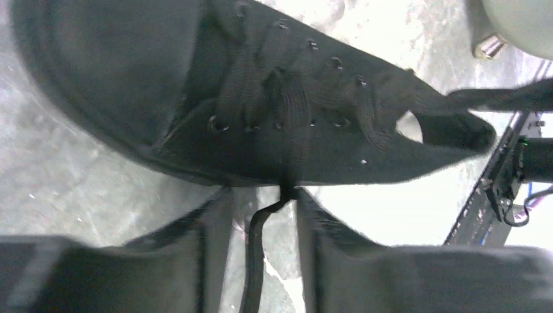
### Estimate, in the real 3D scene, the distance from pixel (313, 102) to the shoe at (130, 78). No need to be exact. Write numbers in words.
eight centimetres

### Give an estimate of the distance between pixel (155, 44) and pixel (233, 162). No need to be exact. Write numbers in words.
six centimetres

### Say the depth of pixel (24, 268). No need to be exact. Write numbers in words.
three centimetres

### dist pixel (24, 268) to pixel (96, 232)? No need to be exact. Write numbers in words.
eleven centimetres

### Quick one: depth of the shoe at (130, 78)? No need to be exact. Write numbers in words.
twelve centimetres

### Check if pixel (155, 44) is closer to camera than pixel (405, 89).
yes

